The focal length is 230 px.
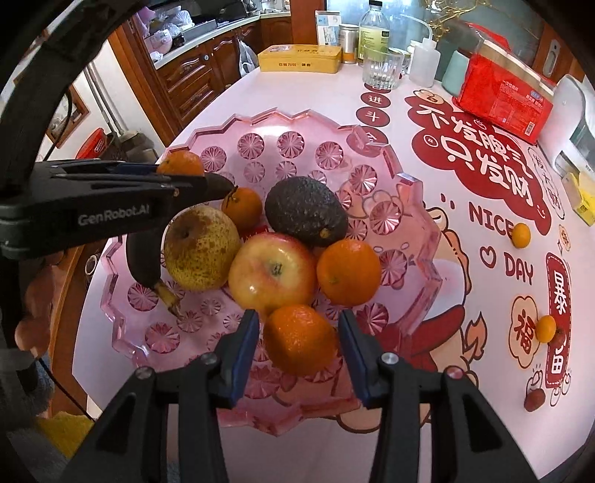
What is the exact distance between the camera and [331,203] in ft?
0.53

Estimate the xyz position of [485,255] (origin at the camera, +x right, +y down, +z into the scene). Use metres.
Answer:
(0.218, -0.001, 0.199)

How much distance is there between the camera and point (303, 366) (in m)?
0.11

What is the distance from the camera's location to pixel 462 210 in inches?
8.78

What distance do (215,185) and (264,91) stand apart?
0.949 feet

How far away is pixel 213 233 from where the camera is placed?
0.16 m

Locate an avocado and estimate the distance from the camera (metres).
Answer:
(305, 212), 0.159 metres

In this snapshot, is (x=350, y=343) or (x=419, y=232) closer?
(x=350, y=343)

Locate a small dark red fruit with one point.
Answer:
(534, 398)

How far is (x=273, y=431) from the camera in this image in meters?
0.10

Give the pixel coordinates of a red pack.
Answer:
(501, 107)

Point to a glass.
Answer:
[383, 69]

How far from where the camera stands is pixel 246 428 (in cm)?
15.4

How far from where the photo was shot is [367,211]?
186 millimetres

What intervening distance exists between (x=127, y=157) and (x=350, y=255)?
1.32 meters

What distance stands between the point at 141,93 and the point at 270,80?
2.643ft

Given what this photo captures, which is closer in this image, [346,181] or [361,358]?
[361,358]

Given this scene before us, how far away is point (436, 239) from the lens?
0.438 ft

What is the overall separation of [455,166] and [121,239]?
0.42 meters

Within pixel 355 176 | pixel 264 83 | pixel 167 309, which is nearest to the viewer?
pixel 167 309

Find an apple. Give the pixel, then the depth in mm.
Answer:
(273, 273), 149 mm

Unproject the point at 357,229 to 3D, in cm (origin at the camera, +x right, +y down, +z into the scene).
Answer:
(5.1, -2.2, 19.0)
